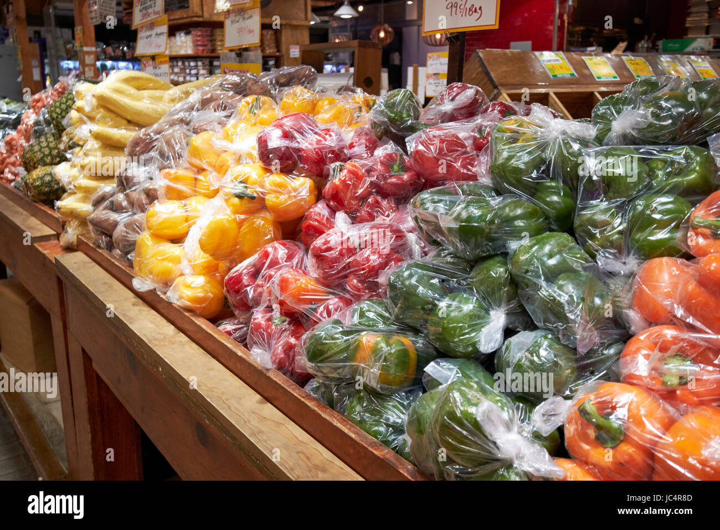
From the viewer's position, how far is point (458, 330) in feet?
3.04

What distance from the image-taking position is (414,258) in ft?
4.04

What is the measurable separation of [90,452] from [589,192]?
209 centimetres

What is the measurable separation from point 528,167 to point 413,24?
1427 centimetres

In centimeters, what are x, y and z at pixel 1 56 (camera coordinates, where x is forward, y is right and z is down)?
(940, -583, -339)

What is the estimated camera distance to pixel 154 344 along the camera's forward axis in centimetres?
145

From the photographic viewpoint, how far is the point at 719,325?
73cm

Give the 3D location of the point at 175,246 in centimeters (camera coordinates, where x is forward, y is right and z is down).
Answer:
(168, -54, -5)

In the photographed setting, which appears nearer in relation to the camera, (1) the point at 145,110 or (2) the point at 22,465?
(1) the point at 145,110

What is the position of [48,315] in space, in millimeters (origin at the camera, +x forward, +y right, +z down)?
(3176, -1714, 279)

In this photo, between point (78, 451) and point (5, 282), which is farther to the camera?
point (5, 282)

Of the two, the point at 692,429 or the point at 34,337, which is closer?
the point at 692,429

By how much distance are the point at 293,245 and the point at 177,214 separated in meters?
0.45

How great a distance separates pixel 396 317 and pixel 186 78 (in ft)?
23.4

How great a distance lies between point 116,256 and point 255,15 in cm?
143

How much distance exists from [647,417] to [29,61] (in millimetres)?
6067

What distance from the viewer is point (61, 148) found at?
2812 millimetres

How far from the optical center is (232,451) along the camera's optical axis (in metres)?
1.12

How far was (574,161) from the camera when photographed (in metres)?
1.02

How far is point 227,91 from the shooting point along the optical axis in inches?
95.6

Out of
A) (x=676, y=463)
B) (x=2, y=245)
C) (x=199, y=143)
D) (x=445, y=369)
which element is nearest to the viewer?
(x=676, y=463)

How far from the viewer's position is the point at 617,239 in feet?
2.96

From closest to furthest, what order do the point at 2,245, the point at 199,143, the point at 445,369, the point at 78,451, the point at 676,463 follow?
the point at 676,463, the point at 445,369, the point at 199,143, the point at 78,451, the point at 2,245
